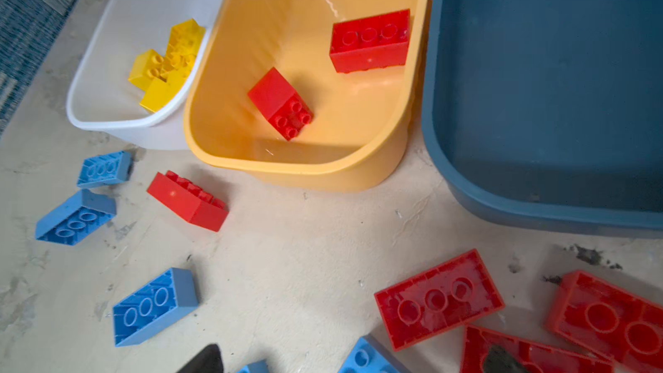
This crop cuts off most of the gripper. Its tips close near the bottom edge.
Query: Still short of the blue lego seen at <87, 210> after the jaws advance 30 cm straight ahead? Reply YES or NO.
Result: NO.
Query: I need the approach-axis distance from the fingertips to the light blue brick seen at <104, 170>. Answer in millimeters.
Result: Looks like 231 mm.
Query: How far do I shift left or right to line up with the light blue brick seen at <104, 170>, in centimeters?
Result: 27.9 cm to the left, approximately.
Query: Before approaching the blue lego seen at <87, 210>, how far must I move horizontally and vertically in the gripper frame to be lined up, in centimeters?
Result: Shift 27.1 cm to the left and 3.9 cm down.
